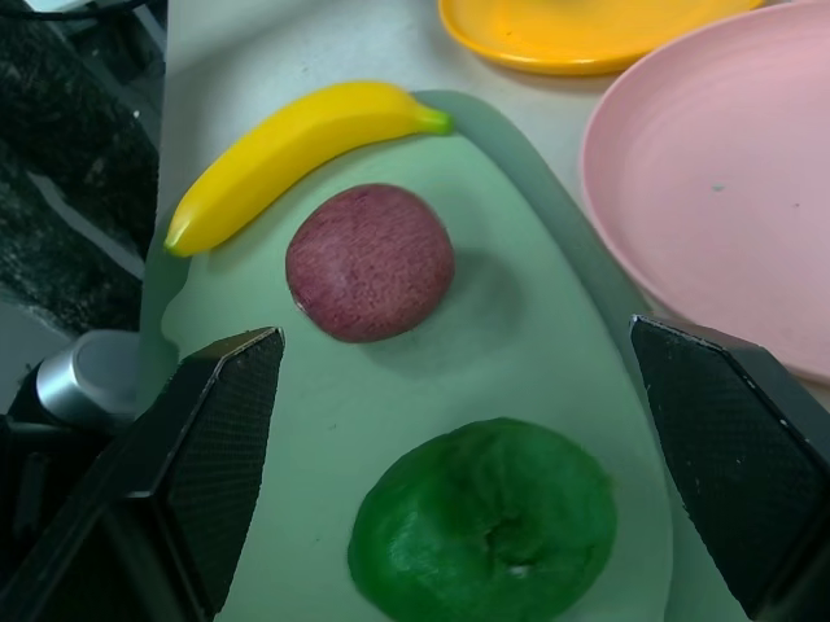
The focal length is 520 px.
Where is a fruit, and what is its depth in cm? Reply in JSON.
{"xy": [488, 525], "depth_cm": 12.3}
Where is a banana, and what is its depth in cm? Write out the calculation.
Location: (344, 117)
Edge pixels: (175, 212), (412, 97)
Span in pixels = √((412 - 175)² + (212 - 97)²) = 263 px
Physical span ≈ 13.5 cm
Depth = focal length · physical span / span in pixels = 520 · 13.5 / 263 = 26.7 cm
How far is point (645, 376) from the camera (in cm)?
9.7
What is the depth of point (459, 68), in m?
0.320
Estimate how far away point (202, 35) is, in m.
0.457
